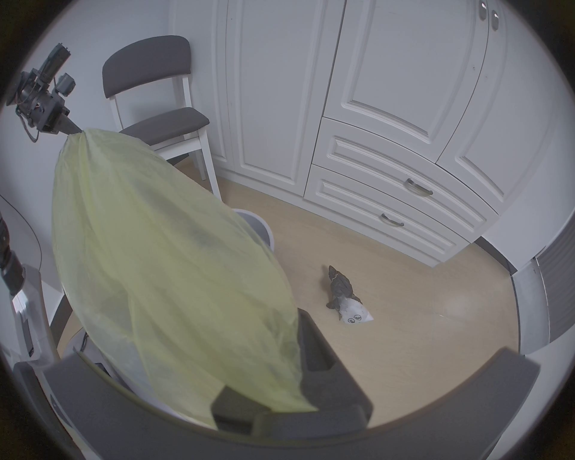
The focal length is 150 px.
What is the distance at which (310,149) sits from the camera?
1.744ft

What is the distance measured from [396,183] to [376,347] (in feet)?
1.93

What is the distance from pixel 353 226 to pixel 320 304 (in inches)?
15.61

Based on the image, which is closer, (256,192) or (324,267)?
(324,267)

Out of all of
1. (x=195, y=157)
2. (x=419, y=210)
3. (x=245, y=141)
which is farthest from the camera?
(x=195, y=157)

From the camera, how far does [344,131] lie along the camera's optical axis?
1.409ft

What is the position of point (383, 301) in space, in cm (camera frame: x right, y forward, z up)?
(38.7, 52.9, -28.6)

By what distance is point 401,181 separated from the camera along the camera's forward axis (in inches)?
17.81

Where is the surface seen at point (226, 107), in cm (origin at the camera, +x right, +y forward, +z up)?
(-25.5, 51.9, 51.7)

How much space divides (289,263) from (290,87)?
626 millimetres

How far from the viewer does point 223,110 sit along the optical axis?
21.16 inches

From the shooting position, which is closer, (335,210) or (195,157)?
(335,210)

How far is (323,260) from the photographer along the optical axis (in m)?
0.62

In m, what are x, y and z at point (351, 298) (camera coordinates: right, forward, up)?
(0.213, 0.463, -0.224)

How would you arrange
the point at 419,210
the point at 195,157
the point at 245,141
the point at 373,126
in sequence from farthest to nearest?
the point at 195,157 → the point at 245,141 → the point at 419,210 → the point at 373,126

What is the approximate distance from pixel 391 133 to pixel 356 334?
0.67 m

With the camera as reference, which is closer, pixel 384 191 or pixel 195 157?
pixel 384 191

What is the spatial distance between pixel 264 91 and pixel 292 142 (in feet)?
0.71

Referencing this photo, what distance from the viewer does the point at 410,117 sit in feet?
1.01

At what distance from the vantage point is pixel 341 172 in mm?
541

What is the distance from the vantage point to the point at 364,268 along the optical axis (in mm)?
615

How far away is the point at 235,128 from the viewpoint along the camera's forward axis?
1.916 ft

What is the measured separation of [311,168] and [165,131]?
510 mm
